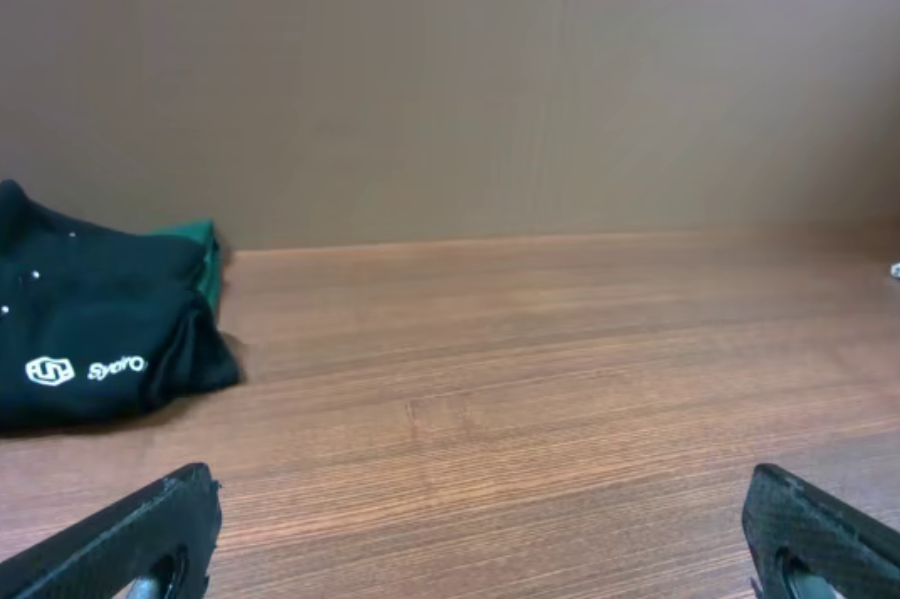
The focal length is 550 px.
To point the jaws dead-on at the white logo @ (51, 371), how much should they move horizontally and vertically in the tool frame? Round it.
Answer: 27 cm left, then 11 cm down
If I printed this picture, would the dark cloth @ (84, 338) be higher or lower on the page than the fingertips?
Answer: Higher
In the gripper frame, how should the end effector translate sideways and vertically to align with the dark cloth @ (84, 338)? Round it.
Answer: 26 cm left, then 11 cm down
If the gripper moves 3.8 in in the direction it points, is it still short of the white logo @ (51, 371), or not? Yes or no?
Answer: Yes
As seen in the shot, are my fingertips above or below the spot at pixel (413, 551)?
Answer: Above
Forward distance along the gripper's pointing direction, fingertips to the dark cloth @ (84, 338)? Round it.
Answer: Around 23 cm
